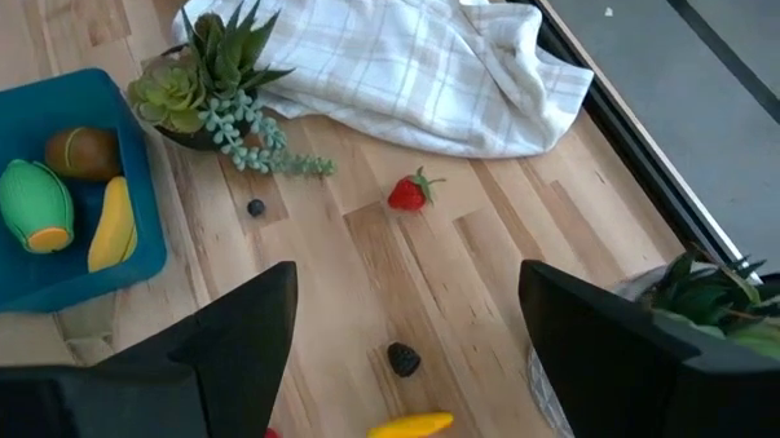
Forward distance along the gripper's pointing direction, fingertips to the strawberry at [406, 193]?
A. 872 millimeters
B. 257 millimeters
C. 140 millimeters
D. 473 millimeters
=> B
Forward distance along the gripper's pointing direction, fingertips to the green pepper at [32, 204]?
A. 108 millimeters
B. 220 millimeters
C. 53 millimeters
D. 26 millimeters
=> B
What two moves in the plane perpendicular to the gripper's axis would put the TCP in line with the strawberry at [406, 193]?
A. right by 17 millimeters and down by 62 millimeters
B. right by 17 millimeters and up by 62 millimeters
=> A
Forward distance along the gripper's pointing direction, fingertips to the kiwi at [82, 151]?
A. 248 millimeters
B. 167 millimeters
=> A
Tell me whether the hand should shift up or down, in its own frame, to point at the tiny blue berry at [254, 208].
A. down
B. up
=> A
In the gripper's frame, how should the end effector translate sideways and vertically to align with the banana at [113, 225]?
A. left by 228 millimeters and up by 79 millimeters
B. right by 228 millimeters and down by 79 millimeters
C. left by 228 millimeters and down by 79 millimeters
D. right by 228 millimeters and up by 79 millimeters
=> C
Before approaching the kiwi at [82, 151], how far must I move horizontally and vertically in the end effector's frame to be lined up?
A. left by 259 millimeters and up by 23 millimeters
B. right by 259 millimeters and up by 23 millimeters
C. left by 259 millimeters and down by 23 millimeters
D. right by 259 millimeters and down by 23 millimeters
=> C
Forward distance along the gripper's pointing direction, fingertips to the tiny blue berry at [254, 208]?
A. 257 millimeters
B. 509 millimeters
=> A
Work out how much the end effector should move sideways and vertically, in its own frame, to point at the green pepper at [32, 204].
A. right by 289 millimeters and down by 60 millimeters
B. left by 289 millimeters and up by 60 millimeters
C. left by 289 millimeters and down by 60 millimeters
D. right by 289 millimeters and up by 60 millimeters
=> C
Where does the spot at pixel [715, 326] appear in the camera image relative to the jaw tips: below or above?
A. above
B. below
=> B
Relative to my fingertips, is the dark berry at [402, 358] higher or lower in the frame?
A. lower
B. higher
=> A
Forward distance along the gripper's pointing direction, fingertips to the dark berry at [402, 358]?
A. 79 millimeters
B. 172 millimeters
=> B
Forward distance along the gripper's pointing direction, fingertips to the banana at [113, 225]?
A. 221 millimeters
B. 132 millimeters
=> A
